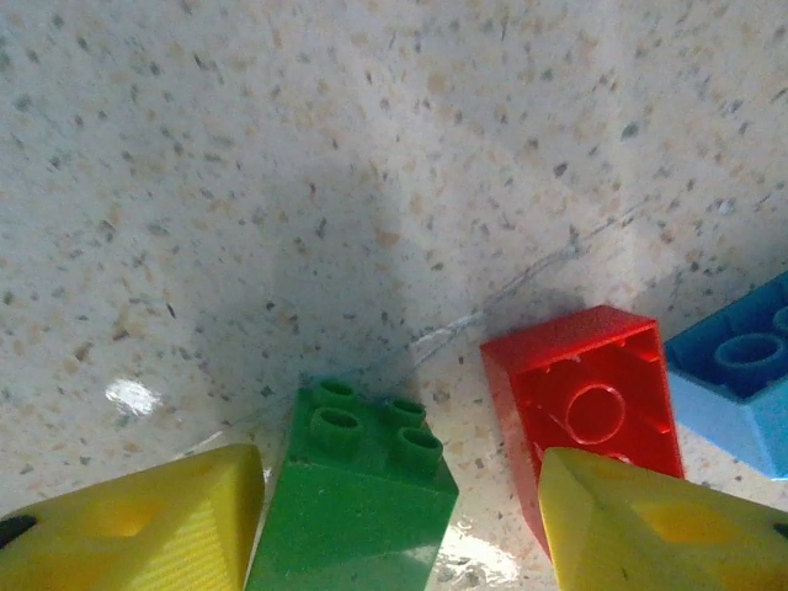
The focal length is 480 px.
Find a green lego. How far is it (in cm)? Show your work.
Position in the image: (365, 495)
Edges: (278, 481), (446, 527)
Size in pixels = √((446 - 278)² + (527 - 481)²) = 174 px
Actual size ≈ 3.2 cm
Depth = focal length × actual size / size in pixels = 480 × 3.2 / 174 = 8.8 cm
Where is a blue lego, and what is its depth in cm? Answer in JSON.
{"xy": [729, 360], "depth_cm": 10.5}
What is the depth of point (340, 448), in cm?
8.5
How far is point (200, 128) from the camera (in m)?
0.099
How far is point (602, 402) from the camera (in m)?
0.098
